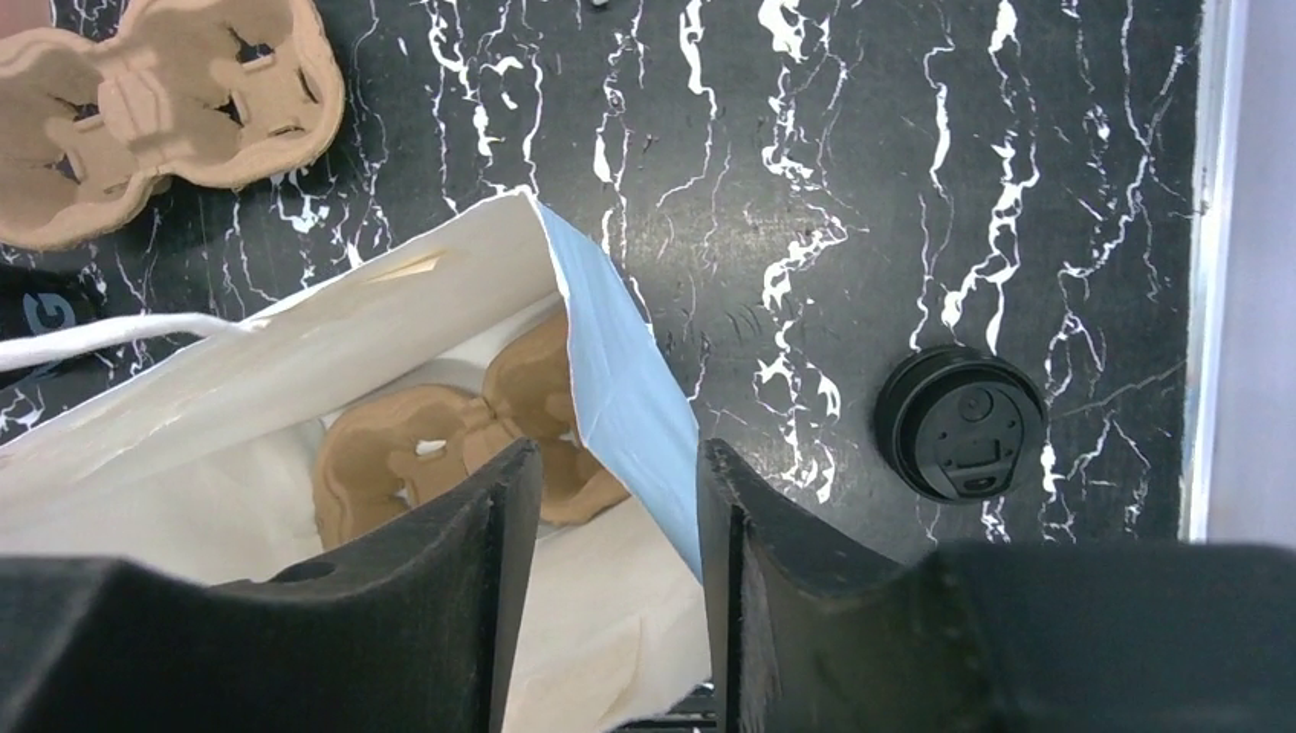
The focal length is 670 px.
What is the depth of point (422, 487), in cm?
40.4
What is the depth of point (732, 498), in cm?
10.4
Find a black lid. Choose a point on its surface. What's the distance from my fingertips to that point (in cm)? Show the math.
Where the fingertips would meet: pixel (614, 451), depth: about 14.9 cm
Black lid: pixel (960, 403), depth: about 36.1 cm
Forward = object depth - fingertip depth = 36.1 - 14.9 = 21.2 cm
Right of the fingertips: about 17.8 cm
Down from the fingertips: about -0.1 cm
Total distance = sqrt(forward^2 + right^2 + down^2) = sqrt(21.2^2 + 17.8^2 + (-0.1)^2) = 27.7 cm
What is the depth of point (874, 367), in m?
0.401
